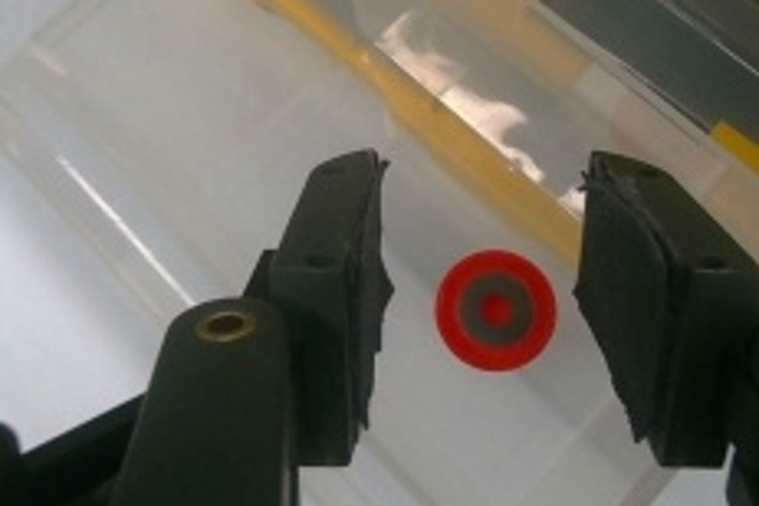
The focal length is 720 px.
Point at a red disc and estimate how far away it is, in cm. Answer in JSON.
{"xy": [497, 307], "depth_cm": 17.4}
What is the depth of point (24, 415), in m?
0.285
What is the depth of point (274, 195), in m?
0.315
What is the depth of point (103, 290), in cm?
30.1
